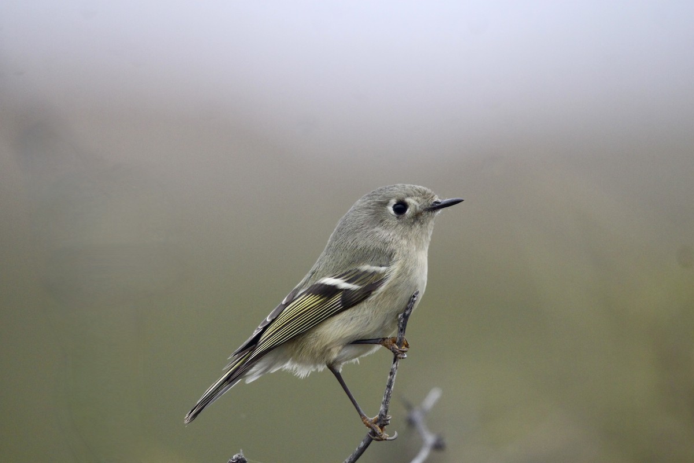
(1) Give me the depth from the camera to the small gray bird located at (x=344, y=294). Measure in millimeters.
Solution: about 212 mm
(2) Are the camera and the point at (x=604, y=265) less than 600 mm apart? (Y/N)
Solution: Y
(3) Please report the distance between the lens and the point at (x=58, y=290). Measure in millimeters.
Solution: about 248 mm
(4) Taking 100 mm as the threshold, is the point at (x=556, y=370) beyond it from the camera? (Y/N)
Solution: Y
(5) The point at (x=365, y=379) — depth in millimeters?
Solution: about 272 mm
